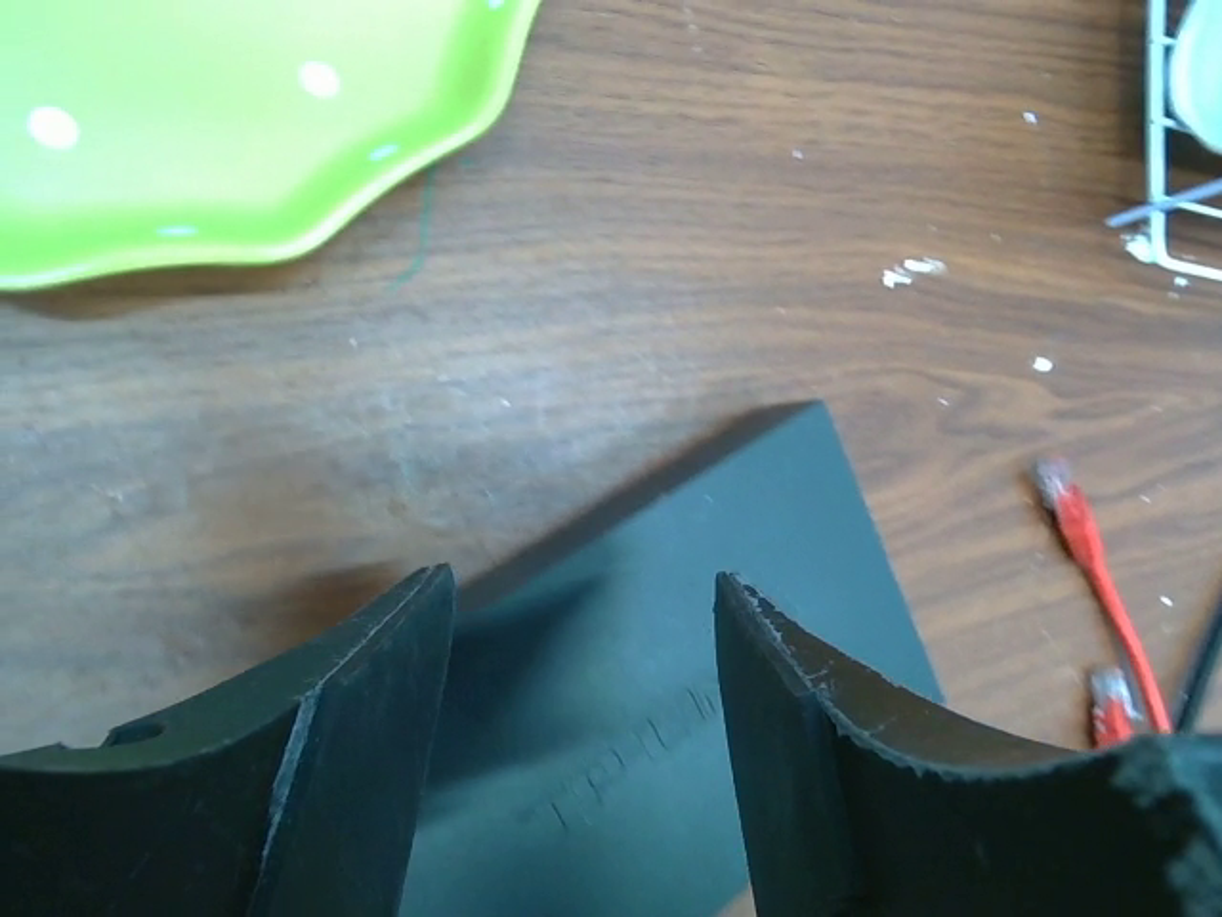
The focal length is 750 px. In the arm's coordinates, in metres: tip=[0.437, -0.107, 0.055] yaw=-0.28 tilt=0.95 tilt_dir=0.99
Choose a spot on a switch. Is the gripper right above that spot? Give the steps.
Switch: at (650, 669)
Spot straight below the gripper: (550, 577)
Offset right in the picture ≈ 0.024 m
Offset up in the picture ≈ -0.023 m
Picture right, in the arm's axes = (cos(yaw), sin(yaw)) = (cos(-0.28), sin(-0.28)) = (0.961, -0.276)
Picture up, in the arm's axes = (-sin(yaw), cos(yaw)) = (0.276, 0.961)
Move = offset right · picture right + offset up · picture up = 0.024 · (0.961, -0.276) + (-0.023) · (0.276, 0.961) = (0.017, -0.029) m
Target = tip + move = (0.437, -0.107) + (0.017, -0.029) = (0.454, -0.136) m
Length of the move = √(0.017² + (-0.029)²) = 0.034 m
Lined up (within 0.02 m)? 0.034 ≥ 0.02, so no
